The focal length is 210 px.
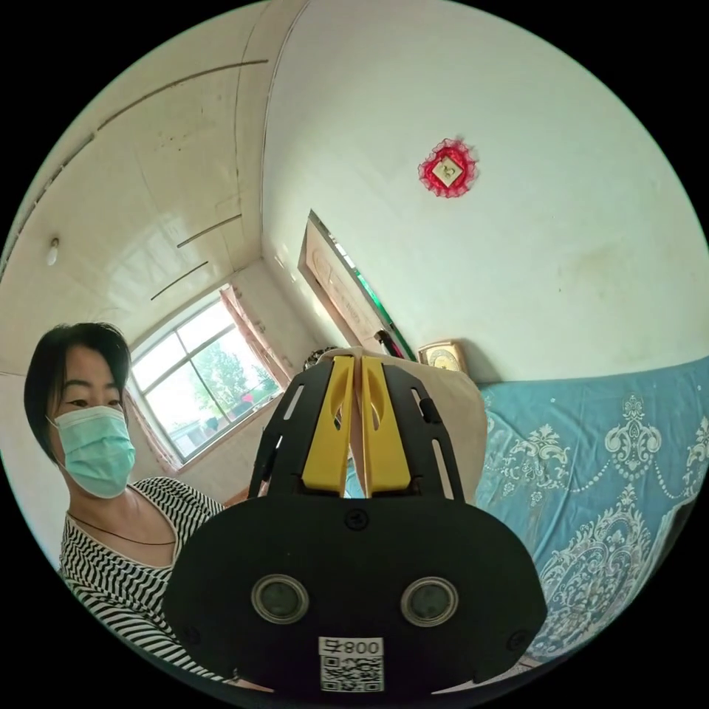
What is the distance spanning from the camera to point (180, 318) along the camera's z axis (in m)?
2.934

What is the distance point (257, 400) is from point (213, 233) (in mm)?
2744

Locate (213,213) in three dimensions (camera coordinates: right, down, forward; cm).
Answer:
(-166.4, -174.5, 170.0)

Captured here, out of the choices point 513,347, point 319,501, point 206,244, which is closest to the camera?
point 319,501

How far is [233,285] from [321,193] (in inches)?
106.50

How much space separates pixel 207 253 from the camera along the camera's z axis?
7.447 ft

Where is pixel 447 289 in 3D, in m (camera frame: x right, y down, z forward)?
(0.465, -0.373, 0.966)

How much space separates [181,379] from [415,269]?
13.459ft

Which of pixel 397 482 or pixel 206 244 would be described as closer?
pixel 397 482

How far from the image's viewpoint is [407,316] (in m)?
1.358

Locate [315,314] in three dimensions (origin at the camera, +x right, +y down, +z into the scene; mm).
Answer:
(-571, -674, 2844)

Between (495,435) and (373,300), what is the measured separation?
119.1 centimetres

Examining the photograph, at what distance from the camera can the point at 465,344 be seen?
1.079 meters

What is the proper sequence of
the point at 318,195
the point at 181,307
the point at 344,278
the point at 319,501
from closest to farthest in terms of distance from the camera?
the point at 319,501 < the point at 318,195 < the point at 344,278 < the point at 181,307

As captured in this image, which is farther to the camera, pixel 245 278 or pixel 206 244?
pixel 245 278

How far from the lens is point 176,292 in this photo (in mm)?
2474

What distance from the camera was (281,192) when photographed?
5.096 feet

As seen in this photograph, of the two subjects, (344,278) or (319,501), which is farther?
(344,278)

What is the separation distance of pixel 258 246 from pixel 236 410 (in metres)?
2.890

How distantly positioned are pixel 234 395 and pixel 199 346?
1.116 m

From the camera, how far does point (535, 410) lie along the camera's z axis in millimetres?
660

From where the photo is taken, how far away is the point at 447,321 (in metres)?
1.096

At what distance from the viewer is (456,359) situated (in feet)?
3.641
